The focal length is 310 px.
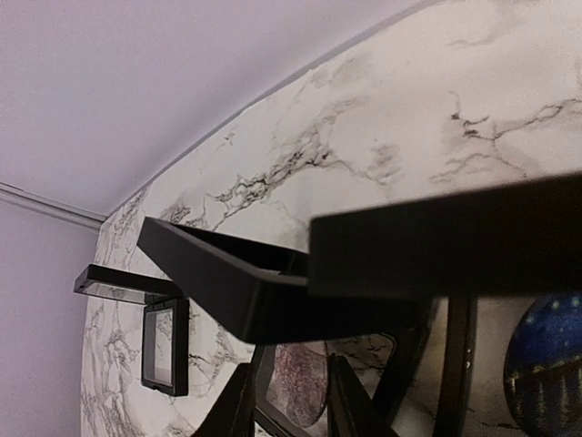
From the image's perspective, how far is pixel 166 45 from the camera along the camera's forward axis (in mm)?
195

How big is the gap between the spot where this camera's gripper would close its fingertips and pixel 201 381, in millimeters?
110

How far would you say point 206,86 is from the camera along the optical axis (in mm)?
238

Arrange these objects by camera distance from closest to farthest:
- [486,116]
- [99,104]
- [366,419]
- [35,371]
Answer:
[366,419], [486,116], [99,104], [35,371]

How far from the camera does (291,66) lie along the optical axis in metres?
0.201

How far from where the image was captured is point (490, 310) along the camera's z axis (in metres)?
0.075

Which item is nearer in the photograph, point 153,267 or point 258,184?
point 258,184

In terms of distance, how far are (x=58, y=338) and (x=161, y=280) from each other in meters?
0.552

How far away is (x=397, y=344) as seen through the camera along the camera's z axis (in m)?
0.089

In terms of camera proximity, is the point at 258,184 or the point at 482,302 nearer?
the point at 482,302

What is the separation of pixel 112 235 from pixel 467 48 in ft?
1.679

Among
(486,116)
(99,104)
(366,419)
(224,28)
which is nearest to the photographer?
(366,419)

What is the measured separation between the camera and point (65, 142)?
0.330 m

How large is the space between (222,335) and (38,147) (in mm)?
388

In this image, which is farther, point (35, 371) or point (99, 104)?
point (35, 371)

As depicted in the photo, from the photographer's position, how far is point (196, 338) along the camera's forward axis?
19.0 centimetres

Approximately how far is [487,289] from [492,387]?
0.071 m

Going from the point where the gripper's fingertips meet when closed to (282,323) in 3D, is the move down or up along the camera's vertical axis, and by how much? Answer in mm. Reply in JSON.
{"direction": "up", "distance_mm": 35}

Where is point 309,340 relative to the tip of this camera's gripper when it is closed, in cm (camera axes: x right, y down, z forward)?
(0.3, -3.1, -4.3)

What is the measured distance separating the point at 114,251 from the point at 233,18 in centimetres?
37.7

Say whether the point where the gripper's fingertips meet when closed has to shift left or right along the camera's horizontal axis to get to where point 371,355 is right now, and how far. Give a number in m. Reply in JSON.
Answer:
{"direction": "right", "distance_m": 0.031}

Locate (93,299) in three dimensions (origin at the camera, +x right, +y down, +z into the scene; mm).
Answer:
(-340, 148, 476)

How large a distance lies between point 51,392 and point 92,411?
215 mm

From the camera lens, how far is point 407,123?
0.120 m

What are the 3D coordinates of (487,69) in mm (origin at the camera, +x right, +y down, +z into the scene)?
(80, -58, 96)

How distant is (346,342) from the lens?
0.113 meters

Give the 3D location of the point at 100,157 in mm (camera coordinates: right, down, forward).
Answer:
(-244, -78, 364)
